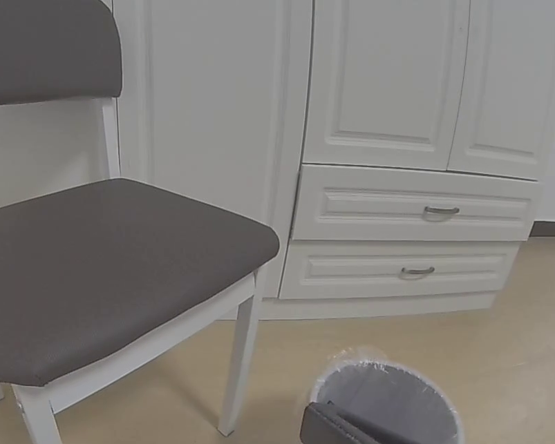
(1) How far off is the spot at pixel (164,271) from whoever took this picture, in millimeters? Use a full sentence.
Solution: From the viewpoint of this photo, the spot at pixel (164,271) is 358 mm away.
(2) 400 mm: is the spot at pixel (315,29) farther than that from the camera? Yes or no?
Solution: Yes
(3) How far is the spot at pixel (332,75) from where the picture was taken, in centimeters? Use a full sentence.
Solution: The range from the camera to the spot at pixel (332,75) is 76.8 cm.
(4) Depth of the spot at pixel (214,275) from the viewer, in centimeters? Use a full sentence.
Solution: The camera is separated from the spot at pixel (214,275) by 37.5 cm.
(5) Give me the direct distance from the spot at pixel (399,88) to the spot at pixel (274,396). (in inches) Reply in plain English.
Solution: Straight-line distance, the spot at pixel (399,88) to the spot at pixel (274,396): 28.8 in.
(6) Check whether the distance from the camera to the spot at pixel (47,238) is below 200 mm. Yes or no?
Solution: No
